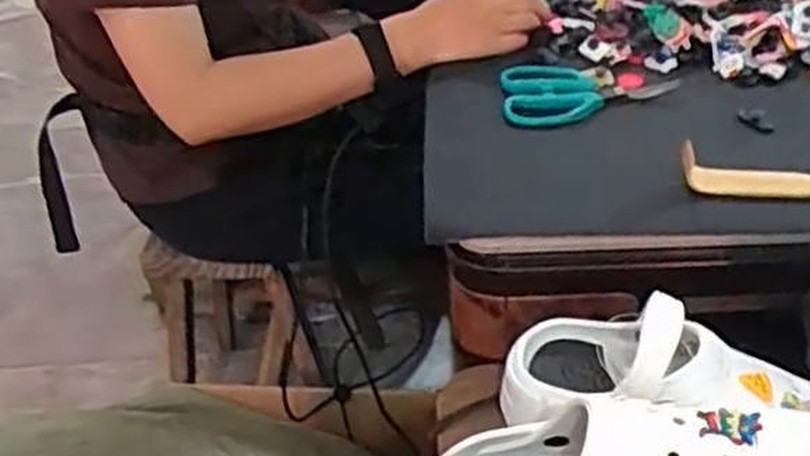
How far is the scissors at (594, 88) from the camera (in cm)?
75.9
